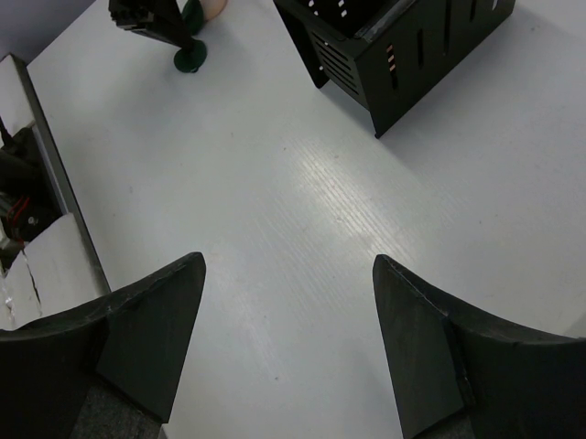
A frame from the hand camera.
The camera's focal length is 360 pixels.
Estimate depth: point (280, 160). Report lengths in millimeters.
412 mm.
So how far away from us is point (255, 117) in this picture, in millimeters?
441 mm.
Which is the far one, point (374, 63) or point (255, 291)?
Point (255, 291).
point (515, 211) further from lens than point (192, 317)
Yes.
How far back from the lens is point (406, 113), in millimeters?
376 mm.
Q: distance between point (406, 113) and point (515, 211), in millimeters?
144 mm.
